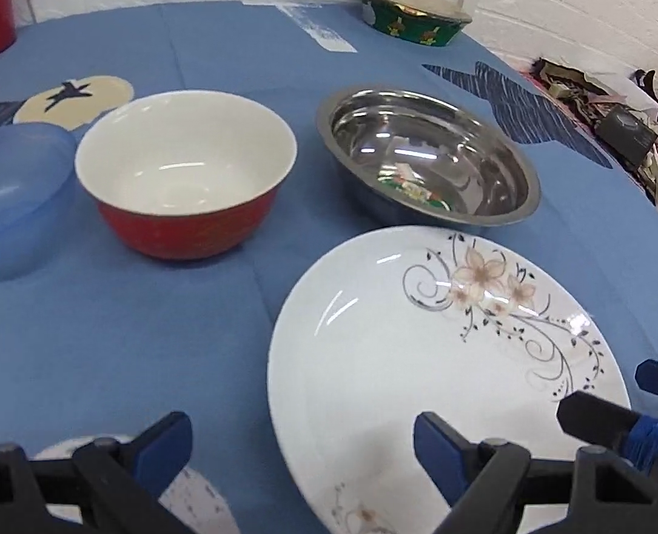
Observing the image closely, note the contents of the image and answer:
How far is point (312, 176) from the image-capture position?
29.5 centimetres

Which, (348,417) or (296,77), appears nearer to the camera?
(348,417)

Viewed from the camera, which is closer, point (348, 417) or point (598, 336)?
point (348, 417)

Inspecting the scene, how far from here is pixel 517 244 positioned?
294 millimetres

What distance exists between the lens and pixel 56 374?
0.17 meters

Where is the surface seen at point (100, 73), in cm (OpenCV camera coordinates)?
(-20.9, -18.6, 35.5)

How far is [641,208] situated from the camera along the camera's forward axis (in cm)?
39.2

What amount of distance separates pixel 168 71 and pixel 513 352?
361mm

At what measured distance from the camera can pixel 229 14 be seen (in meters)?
0.50

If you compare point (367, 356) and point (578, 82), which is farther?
point (578, 82)

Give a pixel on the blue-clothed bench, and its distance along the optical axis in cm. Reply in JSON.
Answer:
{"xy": [63, 343], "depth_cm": 18.2}

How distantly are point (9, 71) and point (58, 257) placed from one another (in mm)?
304

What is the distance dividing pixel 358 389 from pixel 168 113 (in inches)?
7.13

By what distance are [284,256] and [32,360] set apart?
14.1 cm

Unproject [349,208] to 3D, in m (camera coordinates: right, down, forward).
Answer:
(0.013, -0.036, 0.279)

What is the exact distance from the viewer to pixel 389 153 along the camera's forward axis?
301 millimetres

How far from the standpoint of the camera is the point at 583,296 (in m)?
0.28

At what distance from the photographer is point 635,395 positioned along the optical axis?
0.751ft
